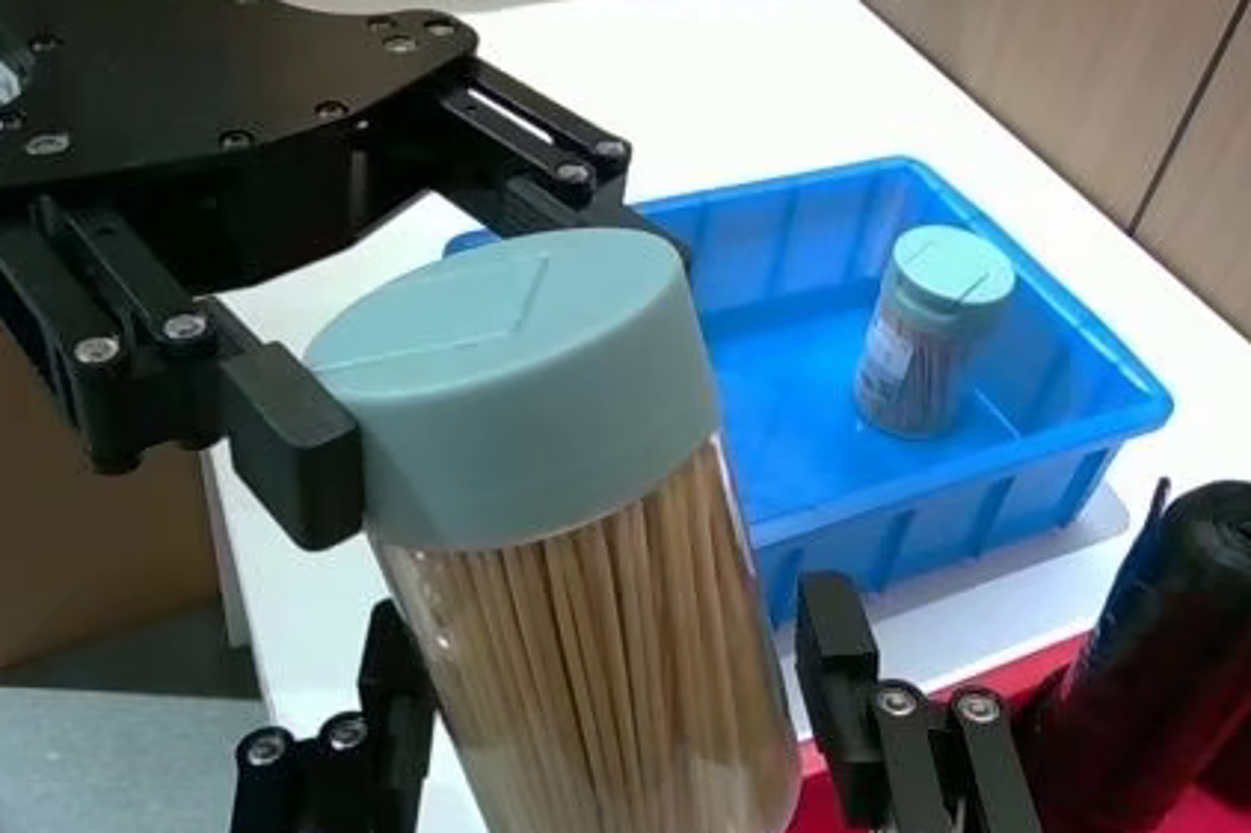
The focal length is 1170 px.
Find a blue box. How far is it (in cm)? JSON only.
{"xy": [855, 499], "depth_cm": 38.9}
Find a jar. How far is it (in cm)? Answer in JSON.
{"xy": [526, 386], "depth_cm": 13.1}
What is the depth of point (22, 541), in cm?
94.6
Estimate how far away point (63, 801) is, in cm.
95.5
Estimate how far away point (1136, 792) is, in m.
0.306
